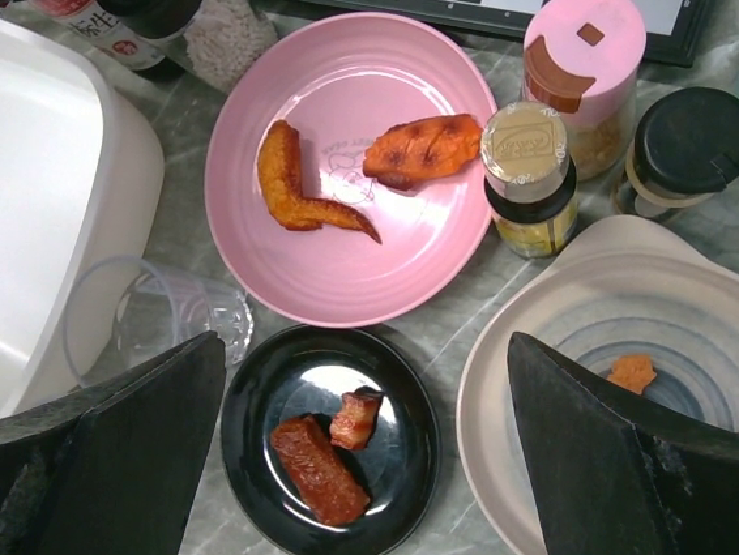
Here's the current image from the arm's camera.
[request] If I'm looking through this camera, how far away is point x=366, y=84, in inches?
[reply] about 13.5 inches
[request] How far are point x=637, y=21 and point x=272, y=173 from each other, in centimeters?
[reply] about 22.3 centimeters
